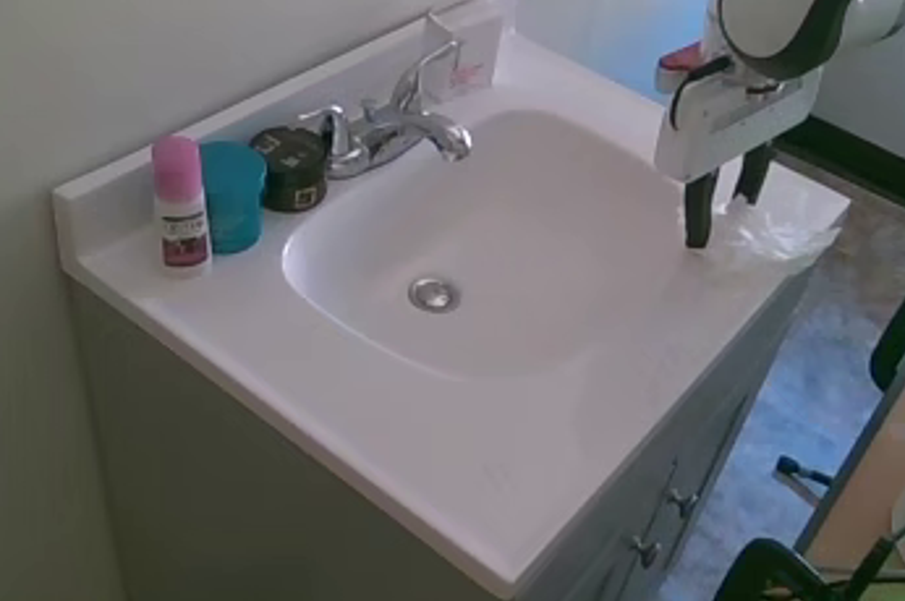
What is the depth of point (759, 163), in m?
0.974
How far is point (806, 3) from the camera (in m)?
0.695
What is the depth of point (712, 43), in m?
0.867
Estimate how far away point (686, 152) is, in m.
0.862
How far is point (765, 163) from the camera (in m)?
0.980
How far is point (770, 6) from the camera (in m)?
0.709
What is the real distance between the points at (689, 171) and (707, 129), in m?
0.038
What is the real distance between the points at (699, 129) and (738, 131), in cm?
6.6
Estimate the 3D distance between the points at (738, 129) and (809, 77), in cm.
10.5
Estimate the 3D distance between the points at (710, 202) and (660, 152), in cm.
8.9
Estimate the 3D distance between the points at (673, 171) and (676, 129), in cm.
3.7
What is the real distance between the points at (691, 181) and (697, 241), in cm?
6.7
